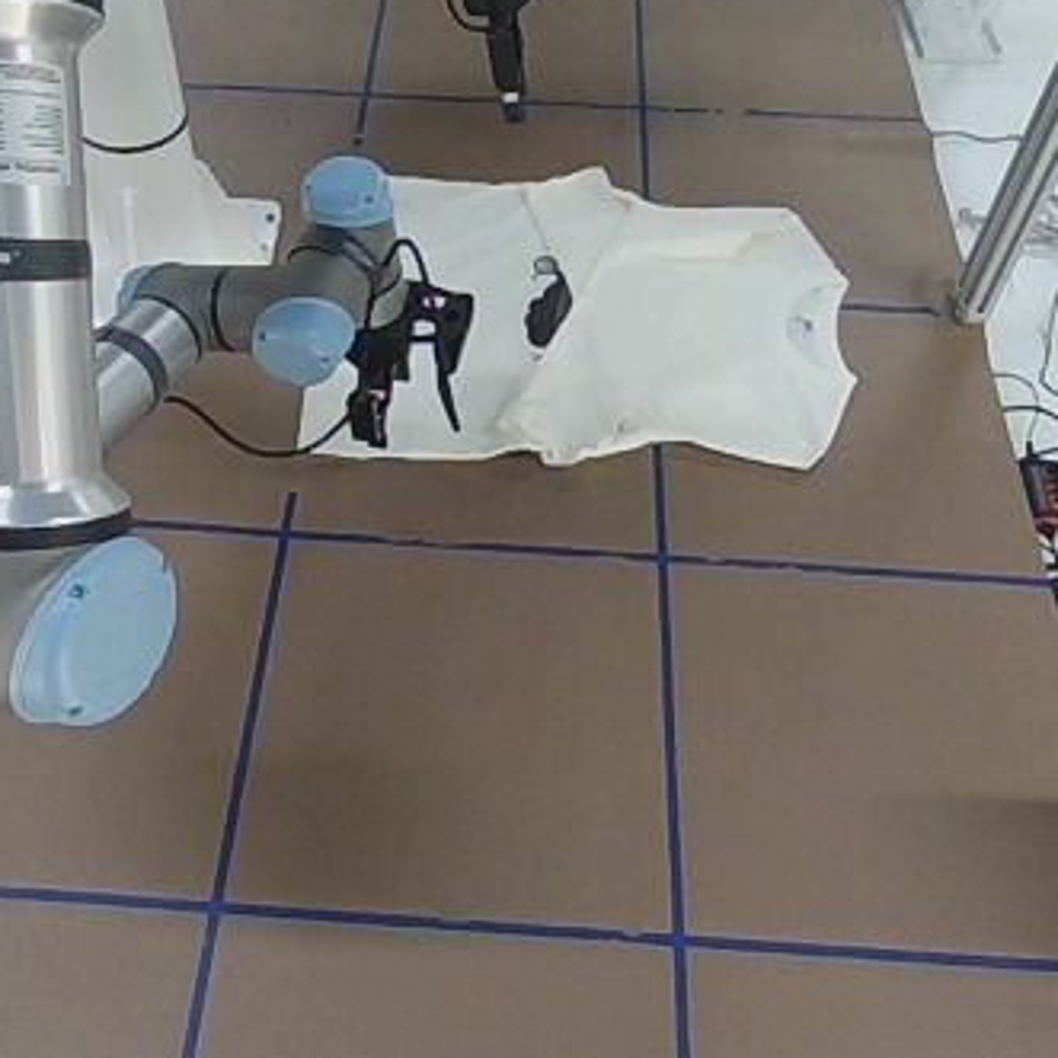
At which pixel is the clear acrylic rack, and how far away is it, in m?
(957, 14), 1.976 m
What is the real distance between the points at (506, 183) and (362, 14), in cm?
47.1
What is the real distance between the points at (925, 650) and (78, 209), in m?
0.896
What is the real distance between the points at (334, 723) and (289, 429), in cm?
38.3
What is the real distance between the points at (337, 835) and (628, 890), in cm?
26.1
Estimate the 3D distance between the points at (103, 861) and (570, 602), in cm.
50.9
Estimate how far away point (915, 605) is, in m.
1.198
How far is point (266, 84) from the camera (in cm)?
171.5
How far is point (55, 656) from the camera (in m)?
0.663
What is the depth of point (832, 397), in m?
1.355
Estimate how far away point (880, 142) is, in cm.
163.7
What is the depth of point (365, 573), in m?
1.219
